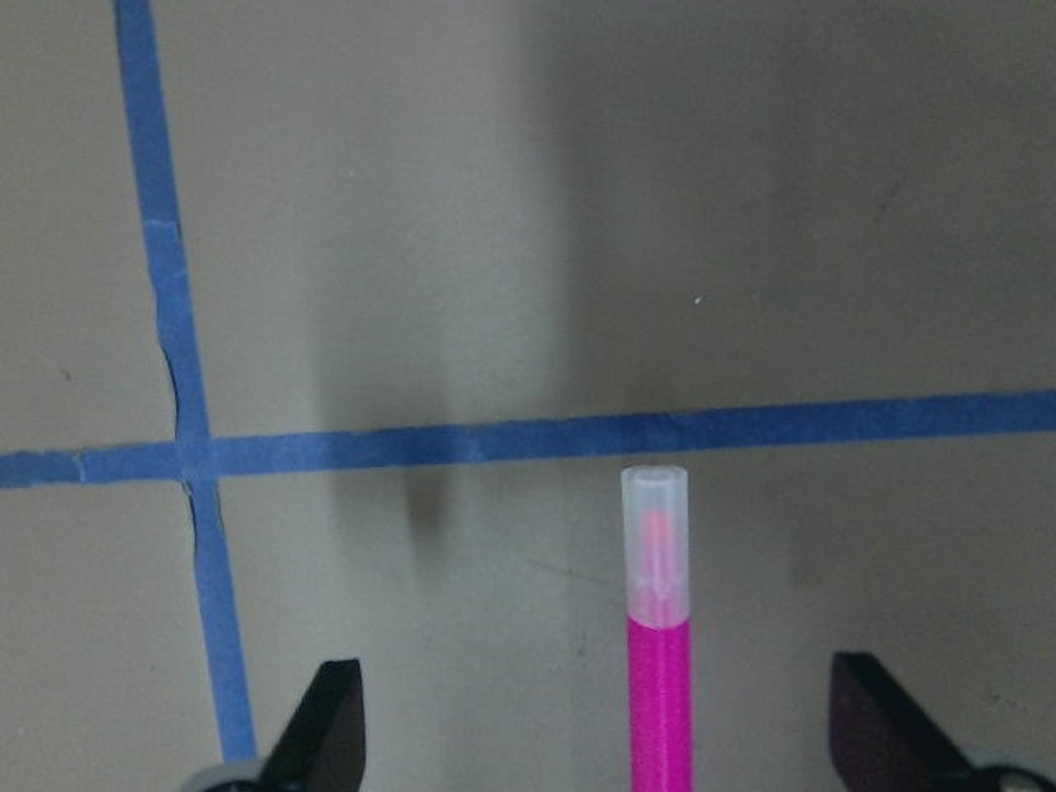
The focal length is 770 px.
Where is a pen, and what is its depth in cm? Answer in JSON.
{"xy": [654, 490], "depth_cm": 18.0}
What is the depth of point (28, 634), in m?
0.21
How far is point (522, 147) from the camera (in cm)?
17.9
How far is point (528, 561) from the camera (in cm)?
19.6
